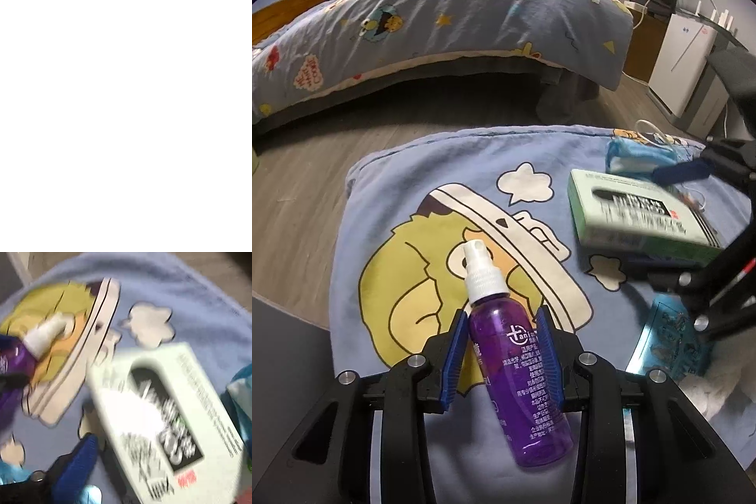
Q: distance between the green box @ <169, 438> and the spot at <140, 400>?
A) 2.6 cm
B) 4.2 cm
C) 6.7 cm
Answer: A) 2.6 cm
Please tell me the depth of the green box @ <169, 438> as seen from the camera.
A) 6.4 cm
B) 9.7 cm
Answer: B) 9.7 cm
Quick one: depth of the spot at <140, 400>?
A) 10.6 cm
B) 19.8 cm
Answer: A) 10.6 cm
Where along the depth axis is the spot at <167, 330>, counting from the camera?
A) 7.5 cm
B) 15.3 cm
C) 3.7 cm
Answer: B) 15.3 cm
